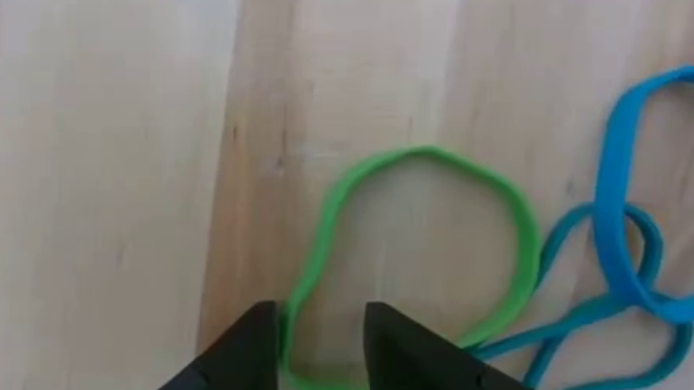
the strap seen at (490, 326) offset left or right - right: 3.0 centimetres
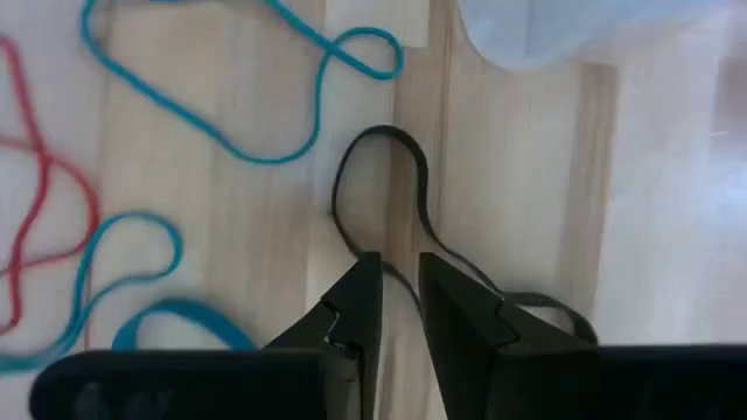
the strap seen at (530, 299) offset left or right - right: 6.1 centimetres
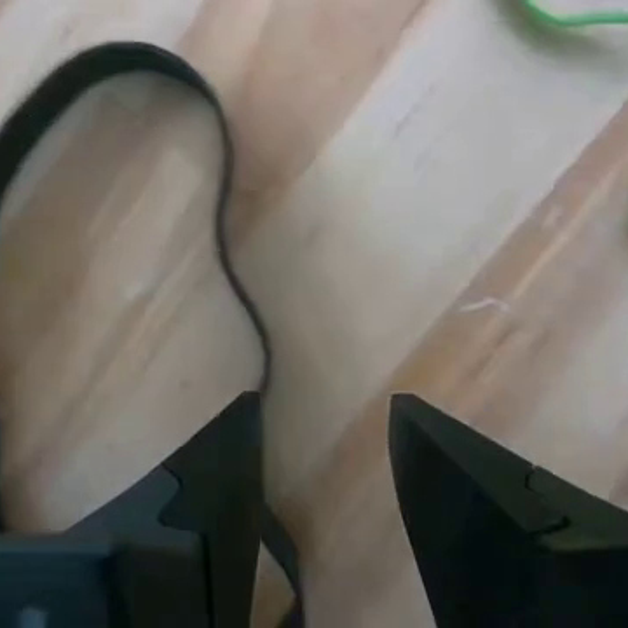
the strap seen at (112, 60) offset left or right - left: 4.4 centimetres
